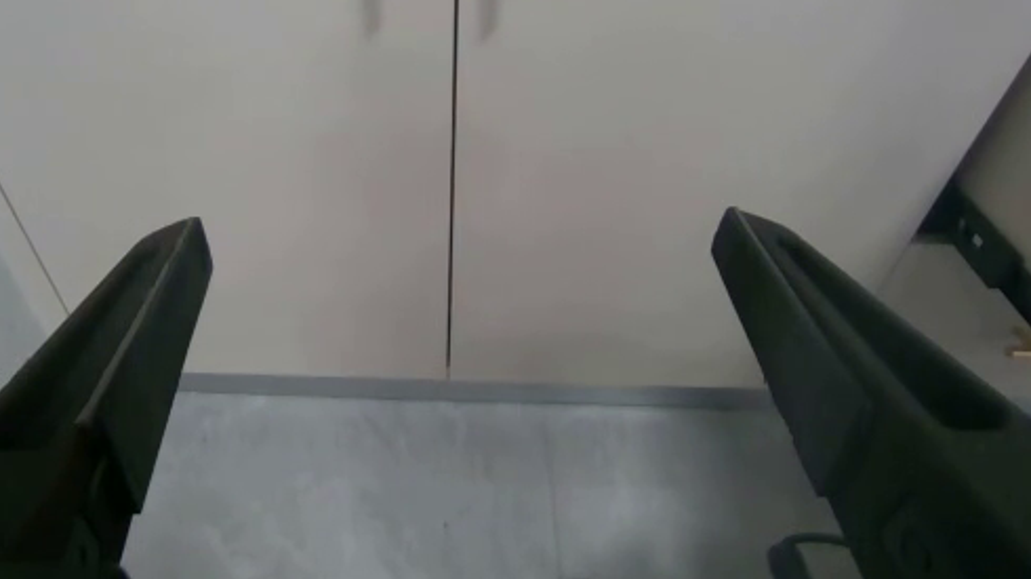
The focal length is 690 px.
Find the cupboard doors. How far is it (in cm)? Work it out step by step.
Location: (628, 112)
Opposite edges: (457, 133), (975, 133)
Size in pixels = 975 - 457 = 518 px
Physical size: about 37.8 cm
Distance from the camera = focal length * physical size / size in pixels = 690 * 37.8 / 518 = 50.4 cm
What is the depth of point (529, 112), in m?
0.507
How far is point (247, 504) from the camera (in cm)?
75.8
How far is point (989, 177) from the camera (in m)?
0.507
